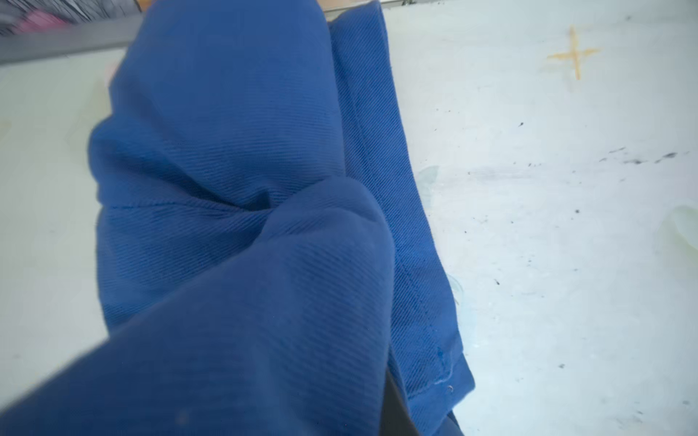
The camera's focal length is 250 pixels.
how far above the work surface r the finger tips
The tips are 0.086 m up.

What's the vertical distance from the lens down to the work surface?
The camera is at 0.182 m.

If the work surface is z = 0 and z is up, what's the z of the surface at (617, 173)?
It's 0.000 m up.

